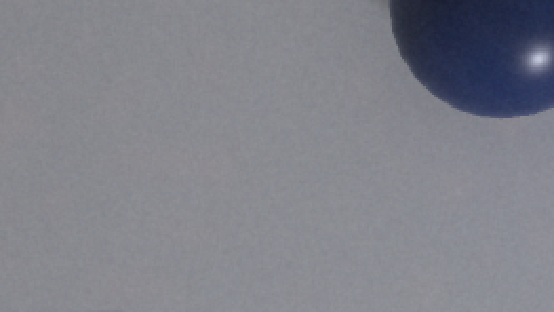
the ball at column 504, row 3 depth value ... 0.215 m
depth to the spot at column 232, row 51 ... 0.265 m
greater camera distance (the spot at column 548, row 11, the spot at column 508, row 281) ... The spot at column 508, row 281
d(the ball at column 504, row 3, the spot at column 57, row 182) ... 0.118 m
